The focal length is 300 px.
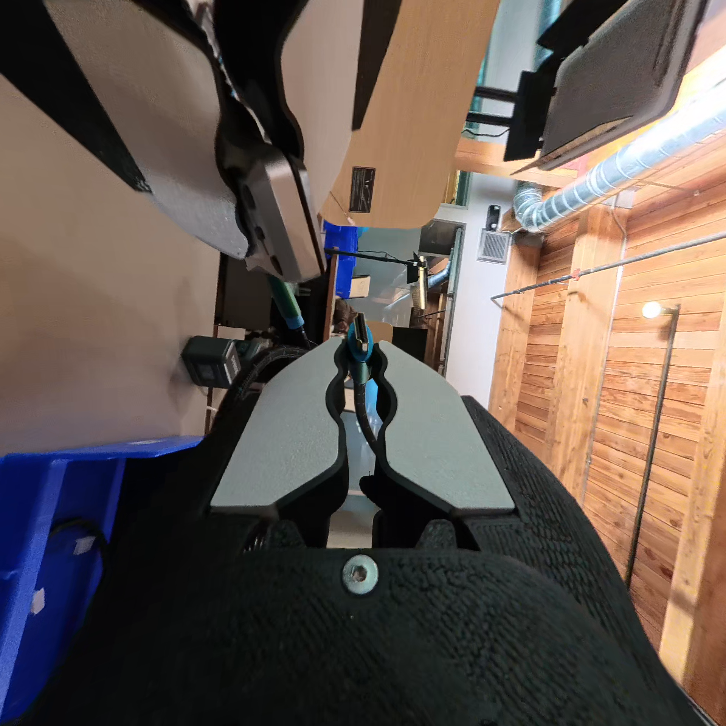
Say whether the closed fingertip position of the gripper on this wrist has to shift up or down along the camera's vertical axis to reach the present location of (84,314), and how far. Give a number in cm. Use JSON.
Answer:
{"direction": "up", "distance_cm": 3.3}

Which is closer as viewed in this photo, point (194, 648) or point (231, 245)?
point (194, 648)

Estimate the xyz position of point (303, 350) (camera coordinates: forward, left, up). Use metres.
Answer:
(0.167, 0.032, 0.007)

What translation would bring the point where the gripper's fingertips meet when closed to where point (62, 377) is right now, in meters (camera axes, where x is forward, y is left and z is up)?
(0.098, 0.238, -0.020)

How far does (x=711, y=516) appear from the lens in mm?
1687

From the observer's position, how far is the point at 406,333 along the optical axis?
175.3 cm

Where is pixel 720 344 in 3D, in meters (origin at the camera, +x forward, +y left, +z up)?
(1.733, -2.032, 0.104)

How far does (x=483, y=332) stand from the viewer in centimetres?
413.1

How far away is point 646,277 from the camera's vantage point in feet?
8.454

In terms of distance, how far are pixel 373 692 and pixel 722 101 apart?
261.8 cm

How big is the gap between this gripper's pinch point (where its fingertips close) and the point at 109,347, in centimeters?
27.9

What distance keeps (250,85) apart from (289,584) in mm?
130

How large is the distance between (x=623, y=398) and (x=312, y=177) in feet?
11.365

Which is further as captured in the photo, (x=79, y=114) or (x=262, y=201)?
(x=262, y=201)

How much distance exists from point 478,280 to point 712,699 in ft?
12.630

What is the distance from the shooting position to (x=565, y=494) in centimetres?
6.6

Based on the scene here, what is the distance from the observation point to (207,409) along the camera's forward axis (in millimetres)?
532

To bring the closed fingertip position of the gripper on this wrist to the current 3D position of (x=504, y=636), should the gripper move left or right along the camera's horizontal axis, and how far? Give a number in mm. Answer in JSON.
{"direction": "right", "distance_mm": 21}

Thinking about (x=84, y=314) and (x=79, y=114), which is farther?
(x=84, y=314)

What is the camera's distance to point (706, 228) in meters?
2.172

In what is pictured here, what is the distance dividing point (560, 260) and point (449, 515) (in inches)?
174.47

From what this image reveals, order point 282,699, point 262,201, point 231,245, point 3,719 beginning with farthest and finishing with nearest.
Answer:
point 3,719
point 231,245
point 262,201
point 282,699

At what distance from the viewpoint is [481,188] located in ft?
12.909

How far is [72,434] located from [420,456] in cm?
32.0

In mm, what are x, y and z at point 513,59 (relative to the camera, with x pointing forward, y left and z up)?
(3648, -1800, 3634)

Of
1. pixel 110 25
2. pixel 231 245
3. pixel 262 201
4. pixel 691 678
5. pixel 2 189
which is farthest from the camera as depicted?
pixel 691 678

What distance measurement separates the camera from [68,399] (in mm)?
249
